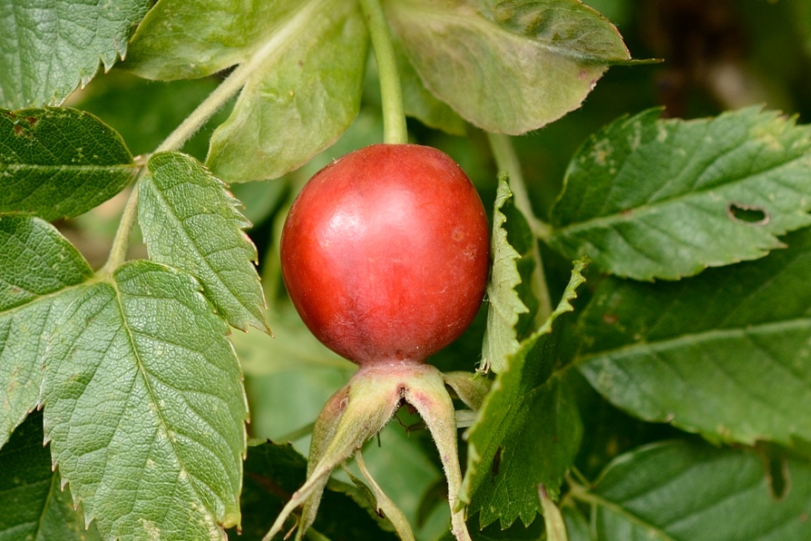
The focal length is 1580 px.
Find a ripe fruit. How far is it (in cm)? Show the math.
Position in the image: (386, 254)
Opposite edges: (361, 364), (414, 145)
Span in pixels = √((414 − 361)² + (364 − 145)²) = 225 px
Real span ≈ 1.6 cm
Depth = focal length × real span / span in pixels = 1580 × 1.6 / 225 = 11.2 cm
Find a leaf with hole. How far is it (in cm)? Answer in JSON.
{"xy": [689, 191], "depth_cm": 12.7}
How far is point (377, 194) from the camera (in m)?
0.109
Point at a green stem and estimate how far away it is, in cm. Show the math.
Position in the image: (526, 210)
Opposite edges: (501, 133), (549, 317)
Span in pixels = √((549 − 501)² + (317 − 133)²) = 190 px
Real span ≈ 1.6 cm
Depth = focal length × real span / span in pixels = 1580 × 1.6 / 190 = 13.3 cm
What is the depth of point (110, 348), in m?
0.113
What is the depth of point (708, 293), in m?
0.130
